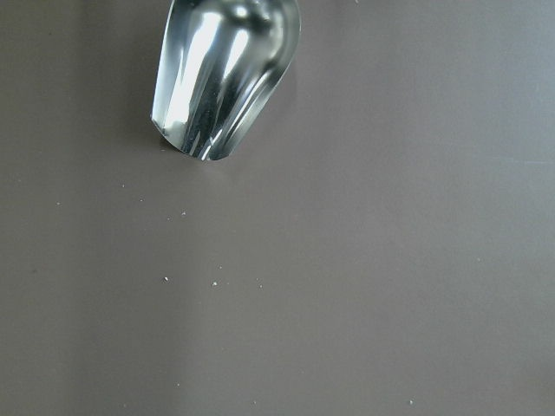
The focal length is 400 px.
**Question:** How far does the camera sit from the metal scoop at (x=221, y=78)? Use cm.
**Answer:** 30.5 cm.

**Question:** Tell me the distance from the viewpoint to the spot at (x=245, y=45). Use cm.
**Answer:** 30.5 cm.

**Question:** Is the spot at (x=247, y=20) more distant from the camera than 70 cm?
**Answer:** No.

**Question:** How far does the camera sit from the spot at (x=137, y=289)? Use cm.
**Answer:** 32.6 cm.

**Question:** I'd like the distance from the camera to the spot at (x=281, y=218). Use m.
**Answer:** 0.330 m.

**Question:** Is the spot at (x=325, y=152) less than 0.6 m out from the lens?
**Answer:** Yes.

